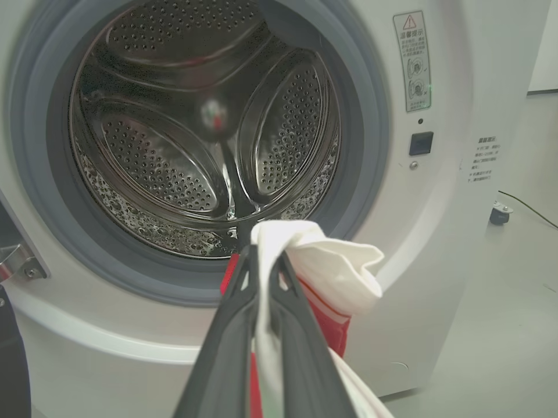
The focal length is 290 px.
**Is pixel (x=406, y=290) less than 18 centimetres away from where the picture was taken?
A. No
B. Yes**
A.

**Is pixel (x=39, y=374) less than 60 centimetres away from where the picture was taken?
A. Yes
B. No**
A.

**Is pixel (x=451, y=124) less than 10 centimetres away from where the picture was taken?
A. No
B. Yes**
A.

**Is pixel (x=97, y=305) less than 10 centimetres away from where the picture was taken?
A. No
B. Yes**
A.

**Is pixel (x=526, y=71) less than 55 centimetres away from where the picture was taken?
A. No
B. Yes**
B.

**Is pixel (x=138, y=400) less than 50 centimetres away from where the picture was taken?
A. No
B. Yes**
B.

